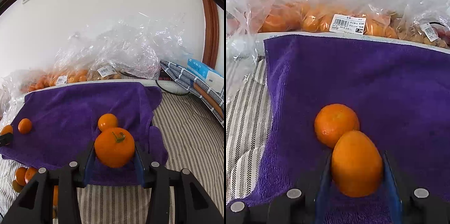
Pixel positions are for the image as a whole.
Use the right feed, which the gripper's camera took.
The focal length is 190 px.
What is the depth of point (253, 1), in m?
0.22
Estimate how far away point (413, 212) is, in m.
0.07
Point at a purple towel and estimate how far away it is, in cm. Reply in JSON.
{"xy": [391, 80], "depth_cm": 24.8}
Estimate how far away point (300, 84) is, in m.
0.18
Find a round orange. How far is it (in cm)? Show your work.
Location: (336, 124)
Edges: (316, 135), (353, 110)
Apparent span = √((353 − 316)² + (135 − 110)²) = 45 px
True span ≈ 3.9 cm
Distance = focal length × true span ÷ apparent span = 190 × 3.9 ÷ 45 = 16.5 cm
